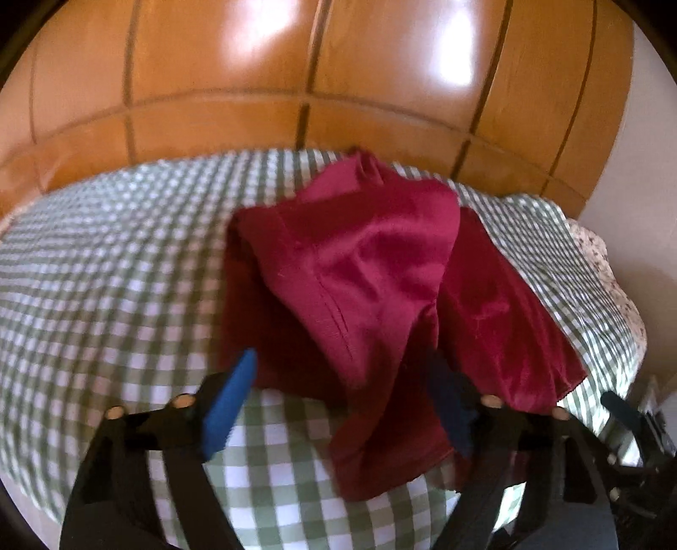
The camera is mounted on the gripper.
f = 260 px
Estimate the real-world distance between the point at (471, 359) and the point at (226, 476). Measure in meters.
~0.171 m

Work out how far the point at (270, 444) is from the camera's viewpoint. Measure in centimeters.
~14.4 cm

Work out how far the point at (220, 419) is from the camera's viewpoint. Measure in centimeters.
~7.1 cm

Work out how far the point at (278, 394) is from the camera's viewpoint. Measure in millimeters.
~170 mm

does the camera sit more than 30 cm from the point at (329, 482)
no

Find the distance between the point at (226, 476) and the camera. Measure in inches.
~4.8 in

